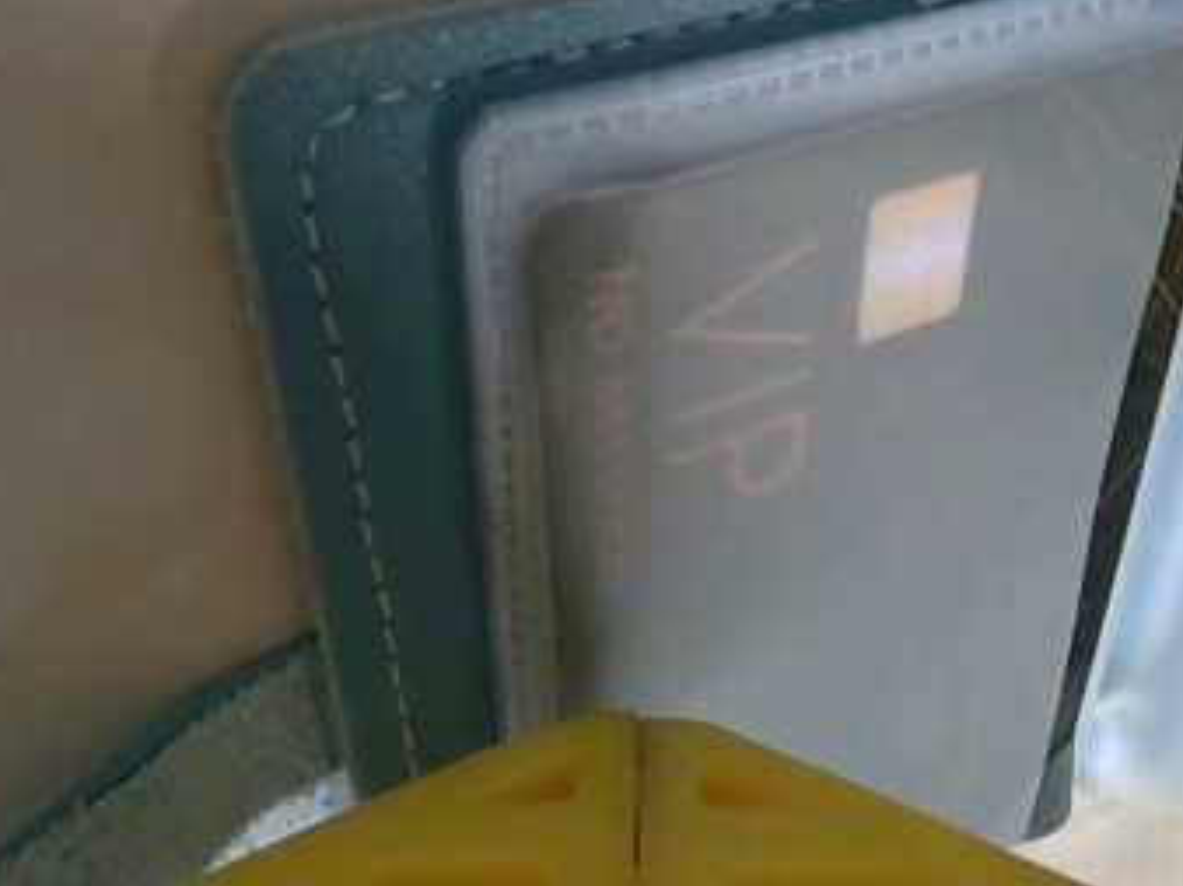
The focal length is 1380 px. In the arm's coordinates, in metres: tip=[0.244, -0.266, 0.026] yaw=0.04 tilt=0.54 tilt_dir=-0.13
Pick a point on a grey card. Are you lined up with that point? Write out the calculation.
Grey card: pixel (827, 450)
Going straight down, the gripper lands at: (549, 661)
Gap right in the picture: about 0.018 m
Gap up in the picture: about 0.019 m
Picture right, in the arm's axes = (cos(yaw), sin(yaw)) = (cos(0.04), sin(0.04)) = (0.999, 0.040)
Picture up, in the arm's axes = (-sin(yaw), cos(yaw)) = (-0.040, 0.999)
Move = gap right * picture right + gap up * picture up = 0.018 * (0.999, 0.040) + 0.019 * (-0.040, 0.999) = (0.017, 0.020) m
New position = tip + move = (0.244, -0.266) + (0.017, 0.020) = (0.261, -0.246) m
Distance to move = sqrt(0.017^2 + 0.020^2) = 0.026 m
Lined up (within 0.02 m)? 0.026 >= 0.02, so no
